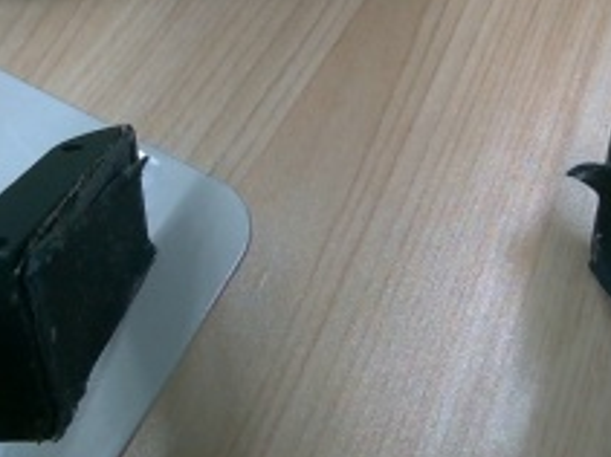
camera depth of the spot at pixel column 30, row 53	0.119 m.
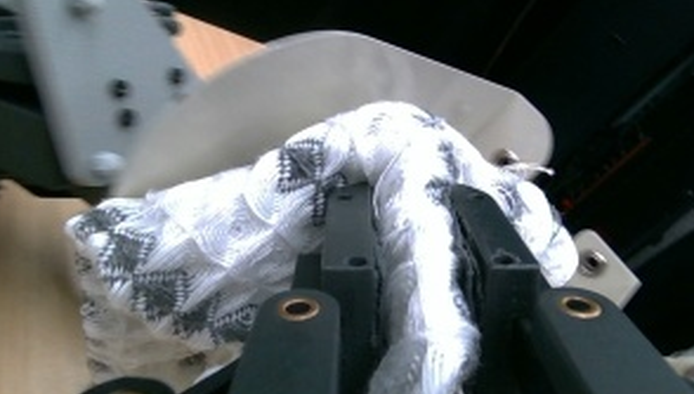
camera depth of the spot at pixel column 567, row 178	1.913 m.
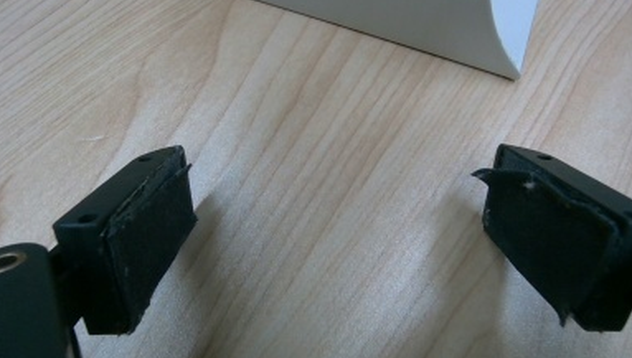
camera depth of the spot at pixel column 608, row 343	0.088 m.
